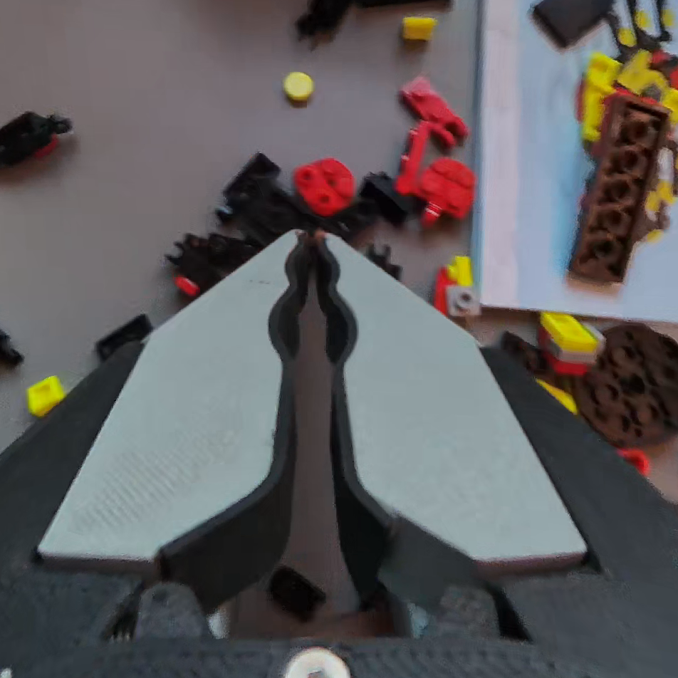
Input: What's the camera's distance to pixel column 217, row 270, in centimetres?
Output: ~16.0 cm
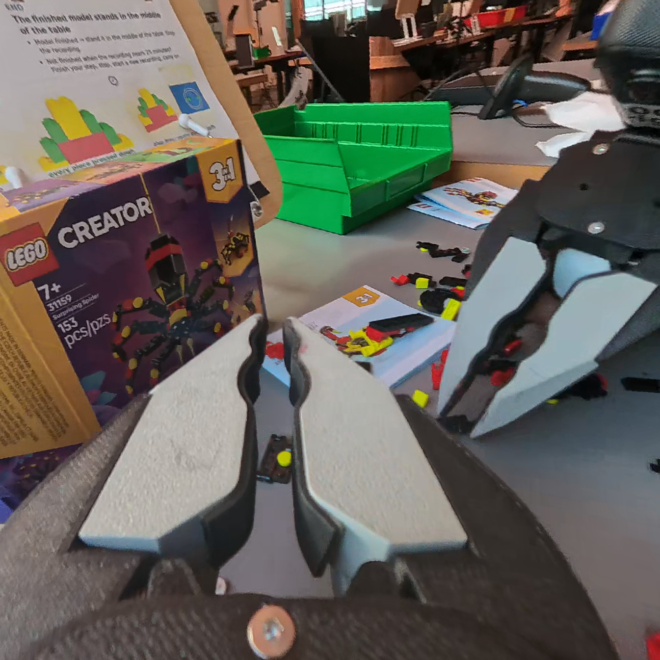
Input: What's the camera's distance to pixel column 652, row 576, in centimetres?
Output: ~16.8 cm
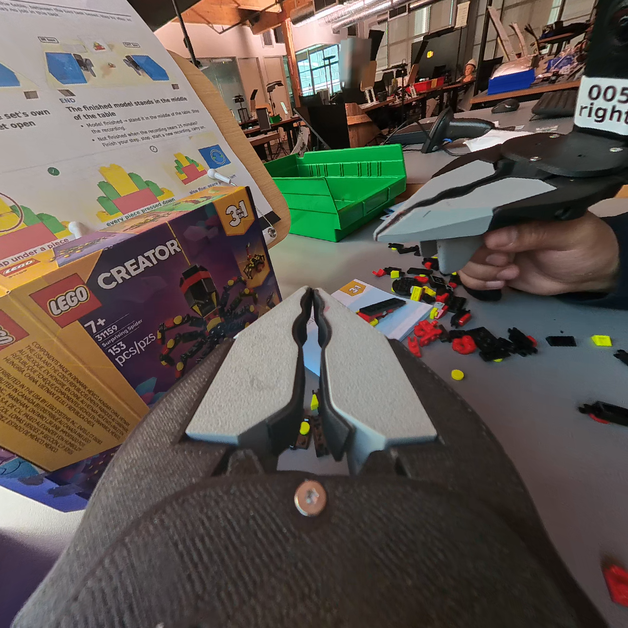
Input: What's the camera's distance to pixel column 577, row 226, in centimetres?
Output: ~17.8 cm
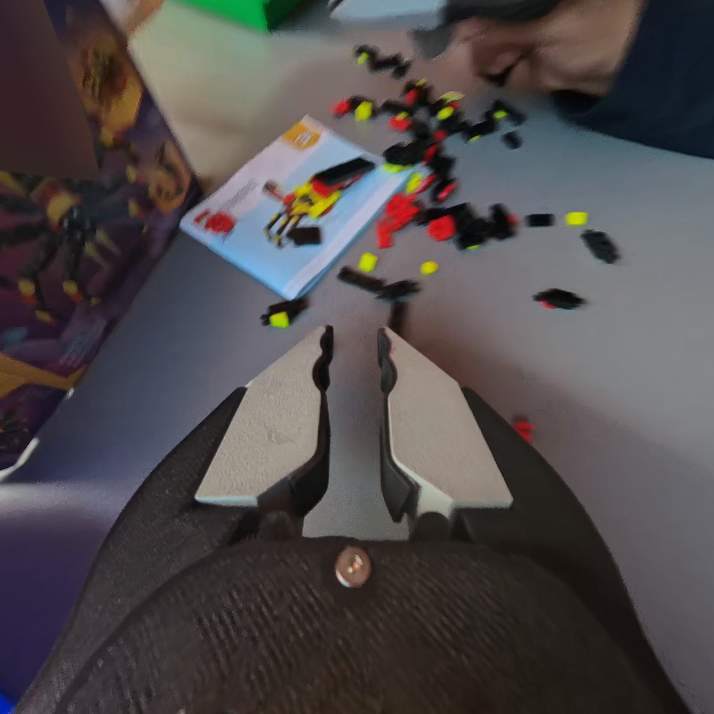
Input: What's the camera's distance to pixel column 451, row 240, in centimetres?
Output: ~20.7 cm
